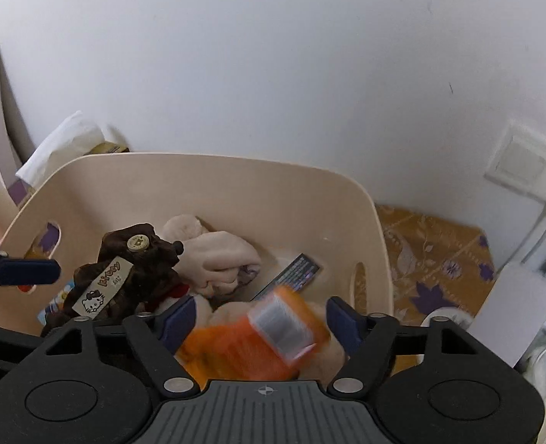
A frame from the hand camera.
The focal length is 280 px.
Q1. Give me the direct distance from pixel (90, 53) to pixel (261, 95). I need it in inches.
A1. 12.0 in

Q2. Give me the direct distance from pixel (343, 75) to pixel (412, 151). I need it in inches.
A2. 5.1 in

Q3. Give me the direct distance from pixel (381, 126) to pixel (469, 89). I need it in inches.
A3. 4.9 in

